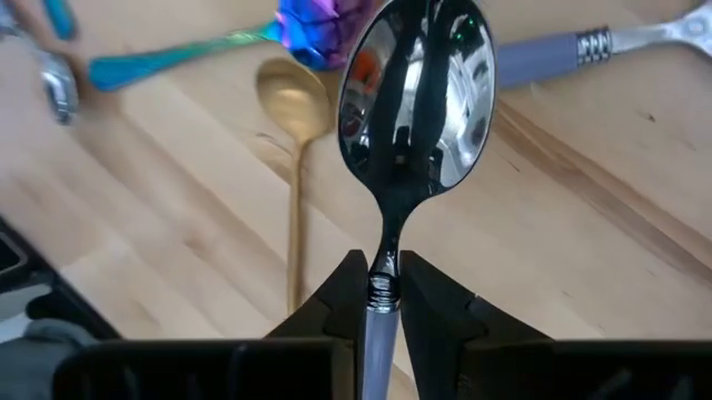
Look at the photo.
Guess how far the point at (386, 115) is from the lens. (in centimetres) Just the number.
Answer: 8.7
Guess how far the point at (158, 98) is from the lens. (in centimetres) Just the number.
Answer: 20.8
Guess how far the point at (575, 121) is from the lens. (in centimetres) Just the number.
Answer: 13.0
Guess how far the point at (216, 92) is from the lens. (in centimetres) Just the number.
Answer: 19.0
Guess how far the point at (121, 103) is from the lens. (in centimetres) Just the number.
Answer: 22.1
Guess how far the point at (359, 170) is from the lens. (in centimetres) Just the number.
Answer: 9.3
